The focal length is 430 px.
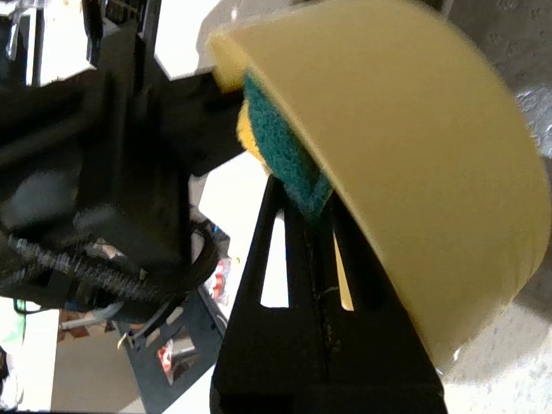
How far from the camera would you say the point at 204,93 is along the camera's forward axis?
16.1cm

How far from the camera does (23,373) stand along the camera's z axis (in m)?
1.504

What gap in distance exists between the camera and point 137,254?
15.0 centimetres

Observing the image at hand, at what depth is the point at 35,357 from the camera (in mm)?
1414

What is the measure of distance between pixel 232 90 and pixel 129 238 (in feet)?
0.216

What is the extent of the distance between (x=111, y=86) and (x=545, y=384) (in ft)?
0.897

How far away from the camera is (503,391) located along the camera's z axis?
262 millimetres

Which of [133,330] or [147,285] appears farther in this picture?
[133,330]

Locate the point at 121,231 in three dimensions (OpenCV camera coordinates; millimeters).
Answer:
(-50, 8, 138)

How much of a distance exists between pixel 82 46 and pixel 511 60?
30.94 inches

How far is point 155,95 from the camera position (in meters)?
0.166

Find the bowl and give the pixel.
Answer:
(422, 156)

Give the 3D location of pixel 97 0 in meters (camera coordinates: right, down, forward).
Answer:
(-0.344, -0.398, 0.797)

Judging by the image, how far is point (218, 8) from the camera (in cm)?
47.4

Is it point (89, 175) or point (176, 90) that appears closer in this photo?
point (89, 175)

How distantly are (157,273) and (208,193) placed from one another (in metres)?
0.351

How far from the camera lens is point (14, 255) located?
0.173 meters
